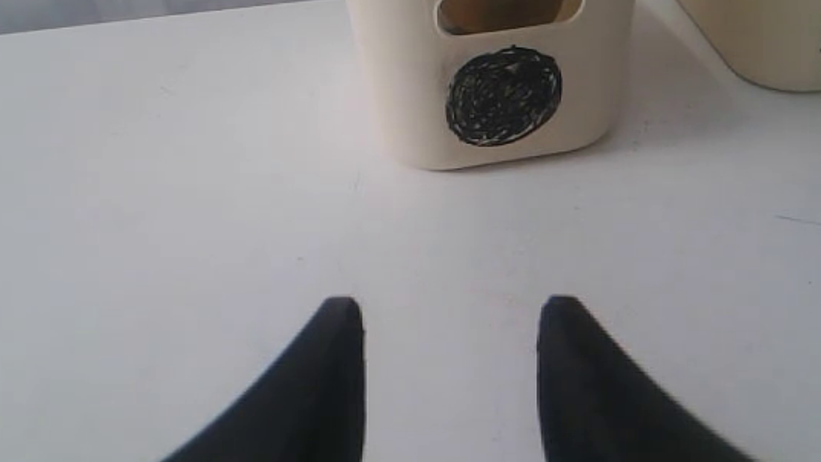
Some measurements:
Estimate how far from the lens the circle bin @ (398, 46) is. Use inches. Answer in JSON.

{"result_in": 17.5}

The circle bin on the left side of the tool? Answer in JSON.

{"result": true}

